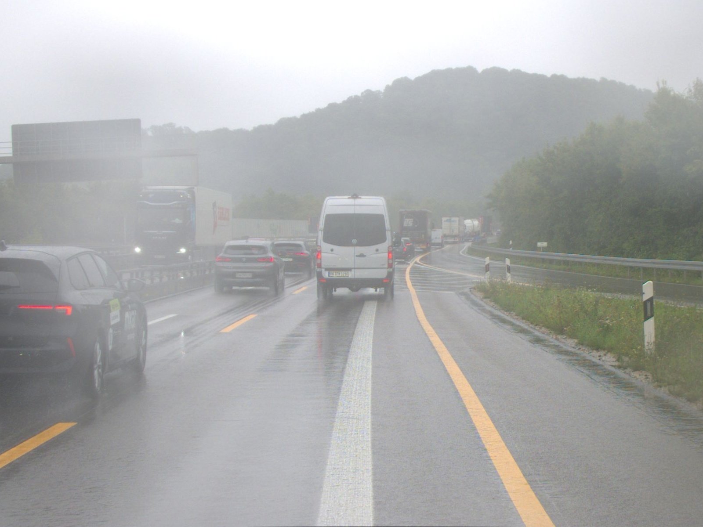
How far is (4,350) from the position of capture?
12692mm

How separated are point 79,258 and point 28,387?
3.83 ft

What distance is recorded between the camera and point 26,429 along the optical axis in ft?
41.1

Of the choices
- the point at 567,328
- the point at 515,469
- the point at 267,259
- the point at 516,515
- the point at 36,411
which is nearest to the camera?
the point at 516,515

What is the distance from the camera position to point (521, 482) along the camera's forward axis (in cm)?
942

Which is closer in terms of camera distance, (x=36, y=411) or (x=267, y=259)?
(x=36, y=411)

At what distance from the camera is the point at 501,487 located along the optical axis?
9.21 meters

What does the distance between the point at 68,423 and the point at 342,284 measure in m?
25.0

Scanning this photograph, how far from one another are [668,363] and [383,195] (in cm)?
2028

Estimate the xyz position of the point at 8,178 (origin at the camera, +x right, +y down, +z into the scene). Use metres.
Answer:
(-2.90, -0.72, 12.78)

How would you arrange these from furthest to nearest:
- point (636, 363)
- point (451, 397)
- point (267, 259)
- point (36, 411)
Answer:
point (267, 259) > point (636, 363) > point (451, 397) > point (36, 411)

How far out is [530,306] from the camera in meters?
33.2

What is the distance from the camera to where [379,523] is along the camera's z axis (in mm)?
8123

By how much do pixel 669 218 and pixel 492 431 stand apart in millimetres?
60879

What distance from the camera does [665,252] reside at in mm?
71190

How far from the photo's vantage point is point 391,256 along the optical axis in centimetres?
3727

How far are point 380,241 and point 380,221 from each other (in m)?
0.49

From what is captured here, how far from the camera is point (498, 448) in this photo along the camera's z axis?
11.0 meters

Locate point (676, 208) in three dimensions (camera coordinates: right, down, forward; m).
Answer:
(14.56, -2.46, 67.32)

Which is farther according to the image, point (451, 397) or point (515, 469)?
point (451, 397)

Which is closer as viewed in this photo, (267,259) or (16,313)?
(16,313)

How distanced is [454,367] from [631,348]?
3.45m

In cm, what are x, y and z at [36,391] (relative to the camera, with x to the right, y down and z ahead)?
(-267, 107, 1279)
